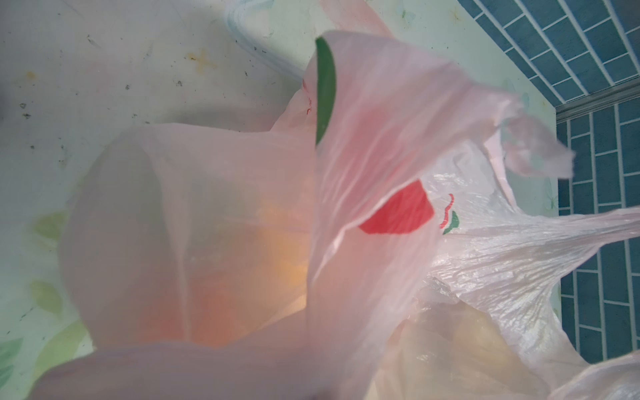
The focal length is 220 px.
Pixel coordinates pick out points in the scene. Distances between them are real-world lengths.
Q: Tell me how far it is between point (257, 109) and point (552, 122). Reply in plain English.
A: ~33.4 in
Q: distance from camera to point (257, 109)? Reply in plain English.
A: Depth: 8.8 in.
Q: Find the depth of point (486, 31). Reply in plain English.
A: 18.4 in, roughly.
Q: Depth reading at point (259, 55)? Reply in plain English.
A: It's 8.9 in away.
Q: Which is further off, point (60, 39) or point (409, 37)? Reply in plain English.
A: It's point (409, 37).
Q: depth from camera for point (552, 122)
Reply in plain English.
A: That's 24.8 in.
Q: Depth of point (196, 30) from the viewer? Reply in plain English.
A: 7.9 in from the camera.
